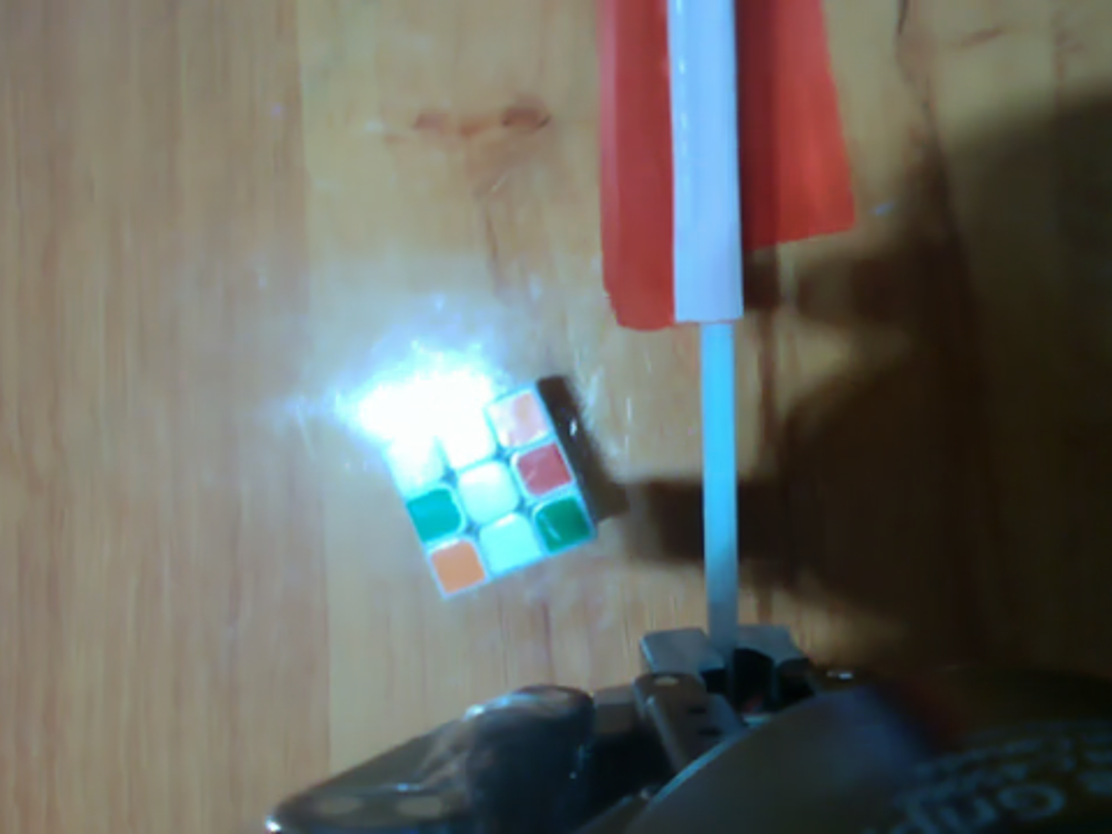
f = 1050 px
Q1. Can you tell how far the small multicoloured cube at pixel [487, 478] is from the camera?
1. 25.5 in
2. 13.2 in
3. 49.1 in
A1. 2

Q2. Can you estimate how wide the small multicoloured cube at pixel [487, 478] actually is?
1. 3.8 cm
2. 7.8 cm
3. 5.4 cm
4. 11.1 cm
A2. 3

